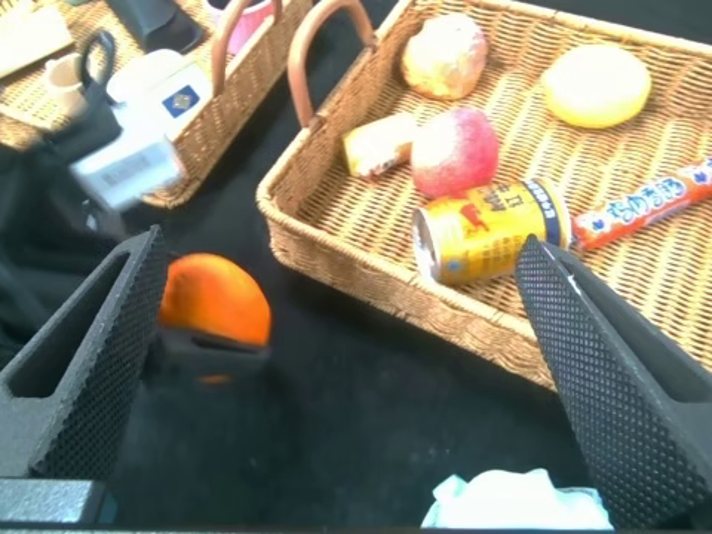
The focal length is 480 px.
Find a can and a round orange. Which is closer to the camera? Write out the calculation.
Can: pixel (475, 224), depth ≈ 32.1 cm
Round orange: pixel (214, 303), depth ≈ 26.9 cm
Depths: 26.9 < 32.1
Closer: round orange
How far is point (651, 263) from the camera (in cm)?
36.3
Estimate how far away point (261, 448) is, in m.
0.33
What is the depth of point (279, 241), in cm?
38.6
